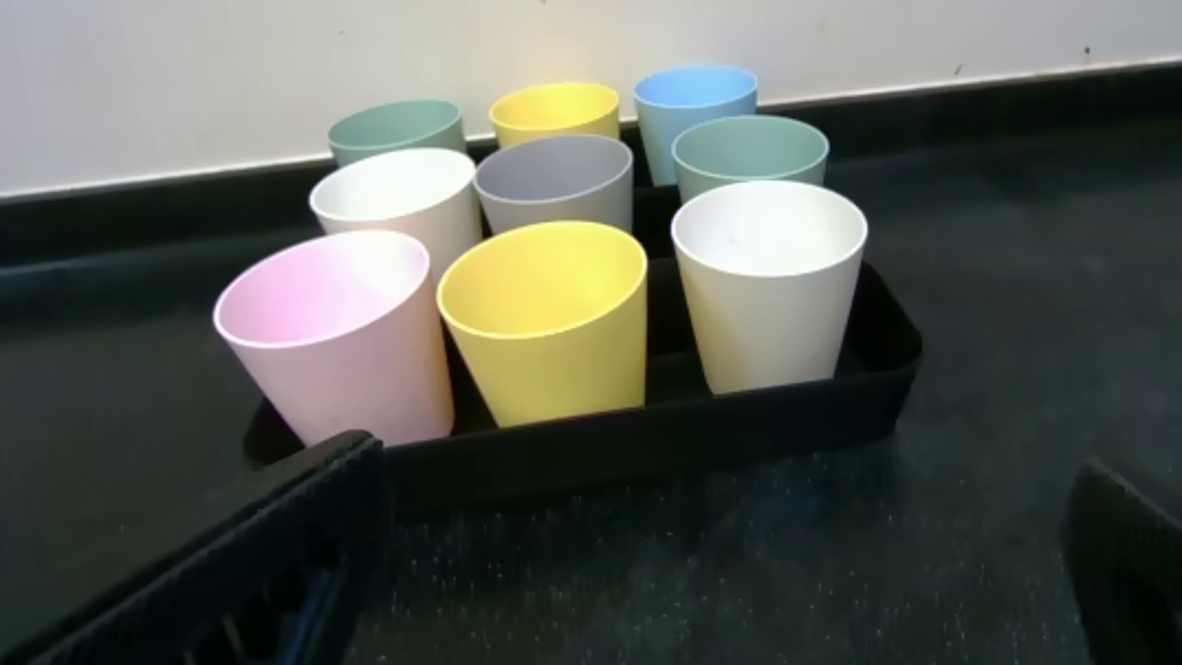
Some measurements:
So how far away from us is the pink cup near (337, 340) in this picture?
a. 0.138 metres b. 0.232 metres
b
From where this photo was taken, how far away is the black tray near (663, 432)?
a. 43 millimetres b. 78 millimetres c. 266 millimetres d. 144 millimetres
c
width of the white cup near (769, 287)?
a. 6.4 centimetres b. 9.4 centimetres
a
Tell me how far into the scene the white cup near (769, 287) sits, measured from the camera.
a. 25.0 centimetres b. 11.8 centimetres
a
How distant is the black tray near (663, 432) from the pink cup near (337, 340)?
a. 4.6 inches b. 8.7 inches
a
